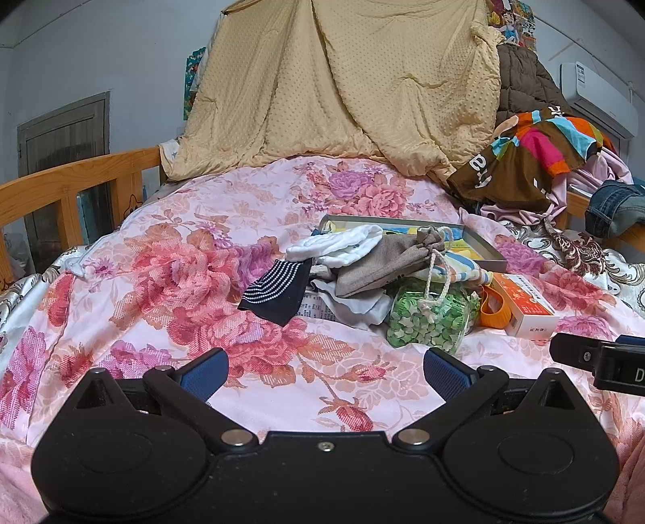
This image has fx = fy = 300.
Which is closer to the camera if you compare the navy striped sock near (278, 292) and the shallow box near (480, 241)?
navy striped sock
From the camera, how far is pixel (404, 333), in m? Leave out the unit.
0.343
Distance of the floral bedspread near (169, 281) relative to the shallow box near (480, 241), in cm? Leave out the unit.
59.1
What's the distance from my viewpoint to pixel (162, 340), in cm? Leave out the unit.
24.3
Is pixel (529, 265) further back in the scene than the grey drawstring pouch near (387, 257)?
yep
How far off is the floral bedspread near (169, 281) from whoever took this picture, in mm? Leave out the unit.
297
